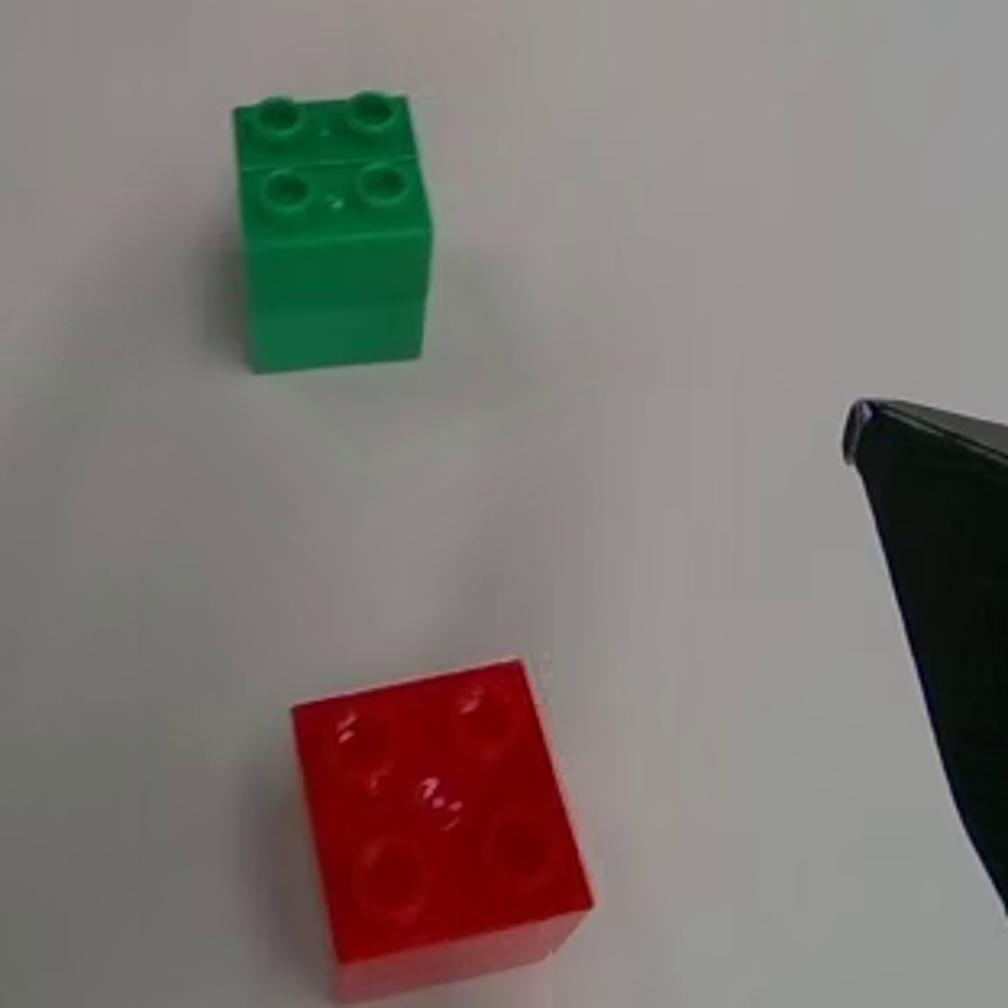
the studded plastic green cube at pixel (334, 214) longest visible dimension - 4.4 centimeters
the studded plastic green cube at pixel (334, 214) physical width - 2.8 centimeters
nearest to cam (the studded plastic green cube at pixel (334, 214)|the red cube at pixel (450, 861)) - The red cube
the red cube at pixel (450, 861) to the studded plastic green cube at pixel (334, 214) straight line - 9.5 centimeters
